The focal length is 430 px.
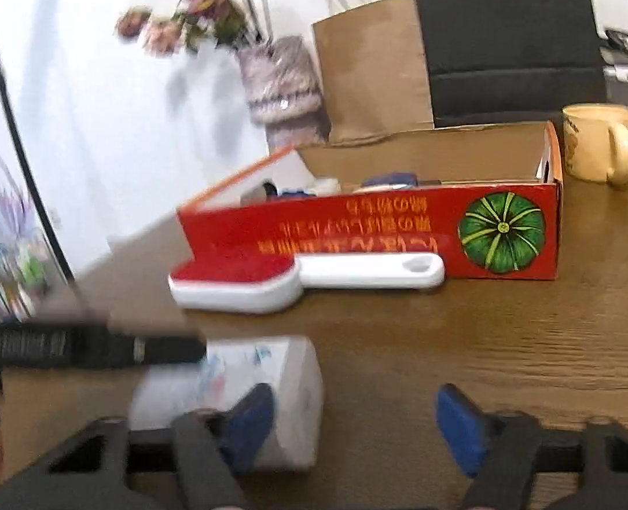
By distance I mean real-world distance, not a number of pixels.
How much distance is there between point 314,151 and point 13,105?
1.60m

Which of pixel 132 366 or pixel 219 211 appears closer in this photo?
pixel 132 366

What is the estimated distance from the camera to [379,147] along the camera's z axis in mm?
509

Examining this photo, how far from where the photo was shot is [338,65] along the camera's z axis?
693mm

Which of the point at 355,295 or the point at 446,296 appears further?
the point at 355,295

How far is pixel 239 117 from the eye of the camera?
908 mm

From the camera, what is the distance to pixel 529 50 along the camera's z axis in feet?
1.57

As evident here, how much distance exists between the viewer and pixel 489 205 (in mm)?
255

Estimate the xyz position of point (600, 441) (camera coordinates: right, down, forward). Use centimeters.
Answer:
(5.8, 3.7, 6.7)

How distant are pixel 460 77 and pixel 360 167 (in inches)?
8.04

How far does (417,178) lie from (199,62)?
650mm

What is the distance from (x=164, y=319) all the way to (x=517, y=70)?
0.53m

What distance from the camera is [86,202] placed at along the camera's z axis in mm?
1387

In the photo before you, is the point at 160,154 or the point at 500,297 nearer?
the point at 500,297

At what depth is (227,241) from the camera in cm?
37.5

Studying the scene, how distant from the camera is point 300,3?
714 mm

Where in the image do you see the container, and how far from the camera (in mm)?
[298, 399], 181 mm

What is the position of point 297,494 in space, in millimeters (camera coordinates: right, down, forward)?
(-9, 104, 169)
